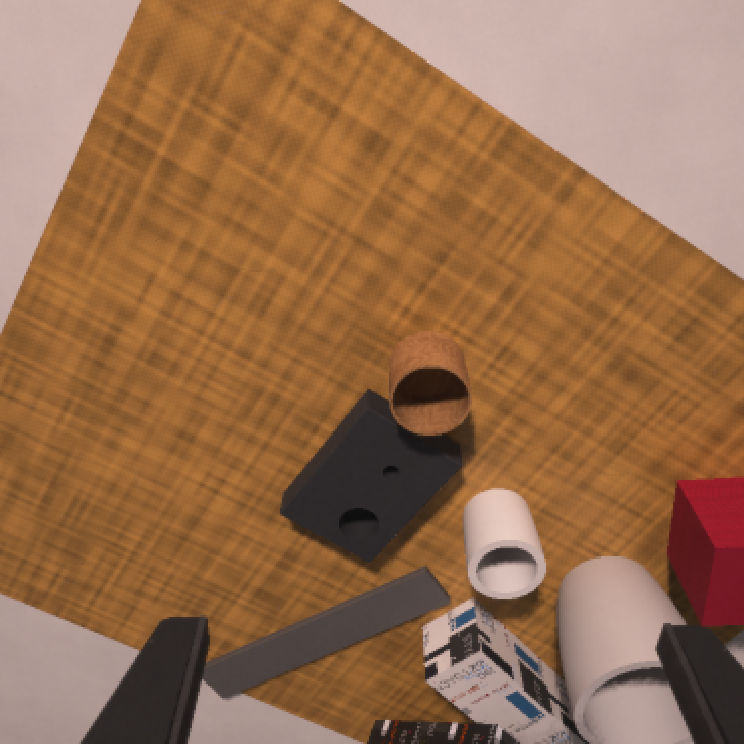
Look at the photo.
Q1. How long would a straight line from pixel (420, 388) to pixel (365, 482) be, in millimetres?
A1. 53

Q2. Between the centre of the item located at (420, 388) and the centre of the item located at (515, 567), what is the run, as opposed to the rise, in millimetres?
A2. 98

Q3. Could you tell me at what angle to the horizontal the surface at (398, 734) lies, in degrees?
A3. 90

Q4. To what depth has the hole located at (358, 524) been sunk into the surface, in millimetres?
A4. 16

